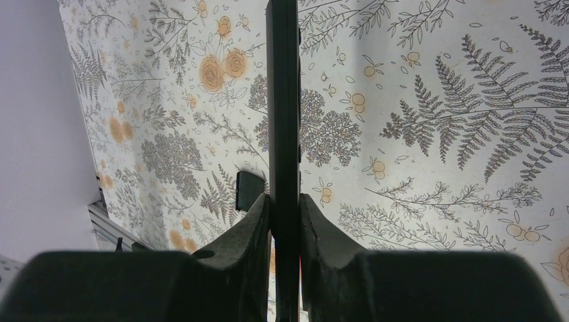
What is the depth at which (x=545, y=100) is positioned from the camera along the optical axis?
177 millimetres

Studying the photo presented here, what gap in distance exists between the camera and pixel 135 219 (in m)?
0.570

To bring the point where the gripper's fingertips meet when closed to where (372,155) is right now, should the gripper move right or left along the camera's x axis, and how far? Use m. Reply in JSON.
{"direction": "right", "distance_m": 0.075}

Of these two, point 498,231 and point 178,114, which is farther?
point 178,114

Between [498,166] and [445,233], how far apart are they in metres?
0.067

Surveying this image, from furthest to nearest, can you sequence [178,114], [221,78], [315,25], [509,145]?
[178,114] → [221,78] → [315,25] → [509,145]

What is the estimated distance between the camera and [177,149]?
41.5cm

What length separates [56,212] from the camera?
65.5cm

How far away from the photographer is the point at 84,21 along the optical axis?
462mm

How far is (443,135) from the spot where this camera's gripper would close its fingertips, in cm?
13.9

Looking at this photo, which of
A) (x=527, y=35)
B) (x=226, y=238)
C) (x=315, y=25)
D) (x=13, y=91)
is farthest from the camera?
(x=13, y=91)

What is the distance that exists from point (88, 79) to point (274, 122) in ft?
1.792

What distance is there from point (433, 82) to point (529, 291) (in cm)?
20.7

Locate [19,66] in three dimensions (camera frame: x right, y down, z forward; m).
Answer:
(-0.508, -0.186, 0.544)

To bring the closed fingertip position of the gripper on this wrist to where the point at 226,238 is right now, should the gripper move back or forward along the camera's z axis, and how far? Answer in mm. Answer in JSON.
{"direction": "back", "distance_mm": 60}

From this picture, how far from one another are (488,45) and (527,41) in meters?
0.019

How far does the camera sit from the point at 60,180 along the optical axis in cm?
64.7

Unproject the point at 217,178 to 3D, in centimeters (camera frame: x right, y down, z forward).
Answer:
(-9.1, 1.8, 38.2)

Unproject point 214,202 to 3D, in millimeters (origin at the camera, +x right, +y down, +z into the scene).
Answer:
(-101, 54, 402)

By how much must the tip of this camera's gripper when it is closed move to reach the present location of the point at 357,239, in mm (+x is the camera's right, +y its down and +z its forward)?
(70, 56, 135)

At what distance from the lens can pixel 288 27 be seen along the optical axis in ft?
0.347

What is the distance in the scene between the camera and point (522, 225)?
0.202 metres

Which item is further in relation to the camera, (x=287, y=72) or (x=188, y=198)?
(x=188, y=198)

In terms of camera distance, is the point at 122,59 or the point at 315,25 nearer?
the point at 315,25

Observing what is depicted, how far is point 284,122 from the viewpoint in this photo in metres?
0.111

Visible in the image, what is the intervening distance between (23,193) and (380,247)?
715 mm

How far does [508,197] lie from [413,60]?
0.389ft
